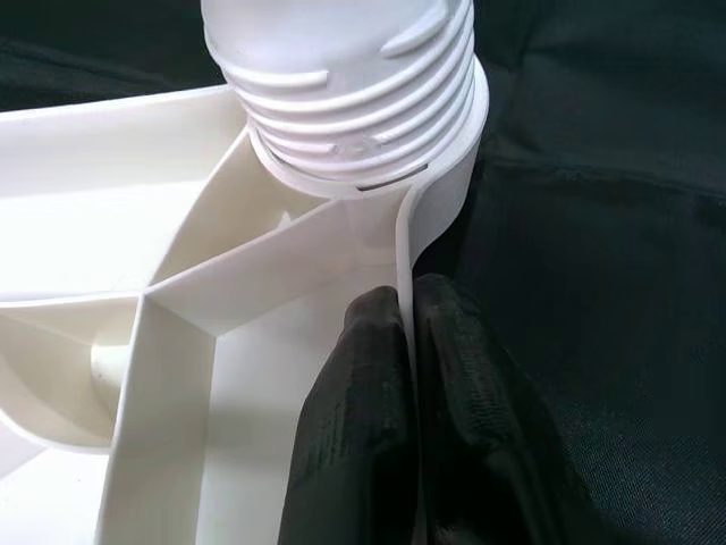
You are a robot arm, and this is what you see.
The range from the camera to point x=202, y=494 is 11.7 cm.
Point x=666, y=344 is at a depth of 10.9 cm.
Point x=661, y=212 sits 12.6 cm from the camera.
